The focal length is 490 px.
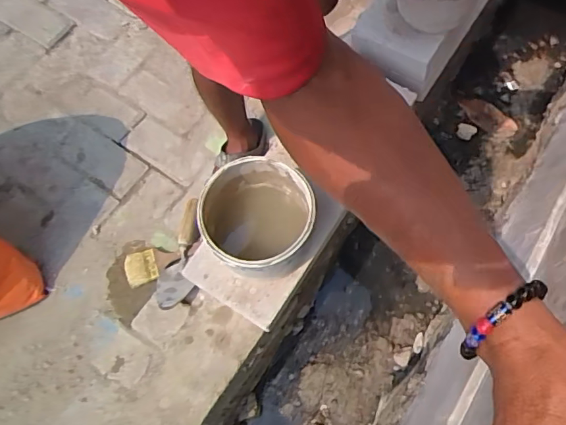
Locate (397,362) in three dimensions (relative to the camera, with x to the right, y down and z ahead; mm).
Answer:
(297, 389, 1246)

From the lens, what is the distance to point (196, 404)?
926mm

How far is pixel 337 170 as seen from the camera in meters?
0.307

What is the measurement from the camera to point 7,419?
95.1cm

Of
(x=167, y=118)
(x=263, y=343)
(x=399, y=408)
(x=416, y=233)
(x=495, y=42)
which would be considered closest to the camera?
(x=416, y=233)

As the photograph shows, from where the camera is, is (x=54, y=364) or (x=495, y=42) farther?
(x=495, y=42)

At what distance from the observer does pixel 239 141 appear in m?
1.062

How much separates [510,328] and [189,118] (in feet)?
3.399

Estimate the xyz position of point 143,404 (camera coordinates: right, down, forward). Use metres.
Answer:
(-0.263, 0.363, 0.942)

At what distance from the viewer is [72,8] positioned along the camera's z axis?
123.6cm

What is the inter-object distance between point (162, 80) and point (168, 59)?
6.1 cm

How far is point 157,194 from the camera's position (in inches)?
43.33

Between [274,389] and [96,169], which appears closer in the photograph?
[96,169]

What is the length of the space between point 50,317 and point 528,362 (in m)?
0.956

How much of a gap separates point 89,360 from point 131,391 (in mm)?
103

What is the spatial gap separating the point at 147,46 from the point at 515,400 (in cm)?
122.0

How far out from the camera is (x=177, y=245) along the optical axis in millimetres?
1049

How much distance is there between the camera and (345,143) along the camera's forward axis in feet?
1.004

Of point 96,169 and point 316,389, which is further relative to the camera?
point 316,389

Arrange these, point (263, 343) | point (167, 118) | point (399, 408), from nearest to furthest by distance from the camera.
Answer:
point (399, 408), point (263, 343), point (167, 118)

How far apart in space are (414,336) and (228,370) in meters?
0.557

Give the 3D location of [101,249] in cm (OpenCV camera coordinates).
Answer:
(-37.9, 7.7, 104.9)

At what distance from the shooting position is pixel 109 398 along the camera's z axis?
0.964m
